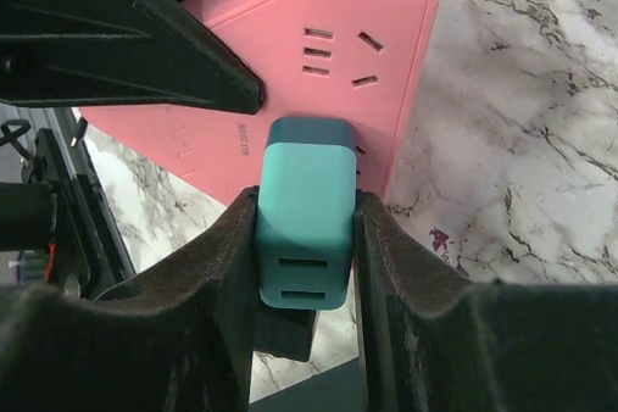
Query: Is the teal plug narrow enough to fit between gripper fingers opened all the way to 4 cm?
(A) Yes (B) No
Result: (A) Yes
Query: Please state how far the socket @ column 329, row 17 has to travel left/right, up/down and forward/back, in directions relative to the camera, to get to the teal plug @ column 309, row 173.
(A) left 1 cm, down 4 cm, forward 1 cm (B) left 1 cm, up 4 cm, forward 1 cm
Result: (A) left 1 cm, down 4 cm, forward 1 cm
